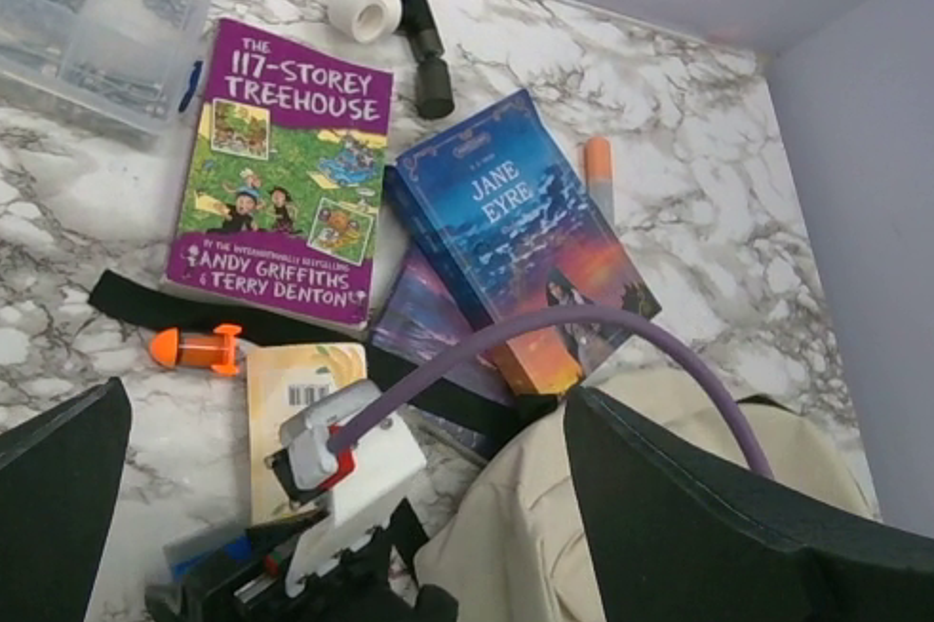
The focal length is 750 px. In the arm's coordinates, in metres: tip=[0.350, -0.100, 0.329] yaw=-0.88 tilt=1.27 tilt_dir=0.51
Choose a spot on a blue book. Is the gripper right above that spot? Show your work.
Blue book: at (516, 234)
Where the gripper would land: (86, 517)
Offset right in the image: about 0.269 m
Offset up in the image: about 0.209 m
Image right, in the arm's axes = (cos(yaw), sin(yaw)) = (cos(-0.88), sin(-0.88)) = (0.637, -0.771)
Image up, in the arm's axes = (-sin(yaw), cos(yaw)) = (0.771, 0.637)
Move = offset right * image right + offset up * image up = 0.269 * (0.637, -0.771) + 0.209 * (0.771, 0.637) = (0.332, -0.074) m
New position = tip + move = (0.350, -0.100) + (0.332, -0.074) = (0.682, -0.174) m
Distance to move = sqrt(0.332^2 + (-0.074)^2) = 0.340 m
Lined up (within 0.02 m)? 0.340 >= 0.02, so no
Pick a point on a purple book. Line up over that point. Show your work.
Purple book: at (282, 168)
Where the gripper would land: (86, 517)
Offset right in the image: about 0.091 m
Offset up in the image: about 0.225 m
Image right, in the arm's axes = (cos(yaw), sin(yaw)) = (cos(-0.88), sin(-0.88)) = (0.637, -0.771)
Image up, in the arm's axes = (-sin(yaw), cos(yaw)) = (0.771, 0.637)
Move = offset right * image right + offset up * image up = 0.091 * (0.637, -0.771) + 0.225 * (0.771, 0.637) = (0.231, 0.073) m
New position = tip + move = (0.350, -0.100) + (0.231, 0.073) = (0.581, -0.027) m
Distance to move = sqrt(0.231^2 + 0.073^2) = 0.242 m
Lined up before moving (within 0.02 m)? 0.242 >= 0.02, so no
